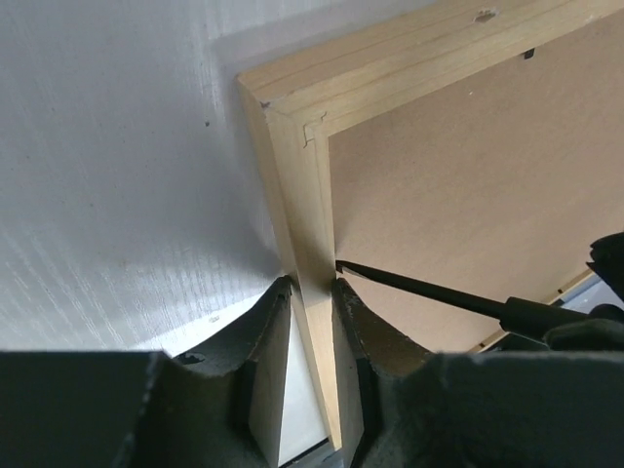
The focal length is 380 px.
Input: The point at [480, 261] or the point at [262, 382], farther from camera?
a: the point at [480, 261]
b: the point at [262, 382]
Output: a
Input: What's the range from the camera to the point at [367, 78]?
a: 12.5in
b: 7.0in
c: 2.2in
d: 3.9in
Output: d
Input: Which is at less depth: the point at [424, 99] or the point at [73, 191]?
a: the point at [424, 99]
b: the point at [73, 191]
Output: b
Input: Compute the depth difference, the point at [465, 146] minus the point at [253, 231].
a: 1.1in
b: 1.9in
Output: a
Input: Measure the point at [367, 78] to the point at [253, 231], straight line.
a: 2.3in
b: 1.1in
Output: a
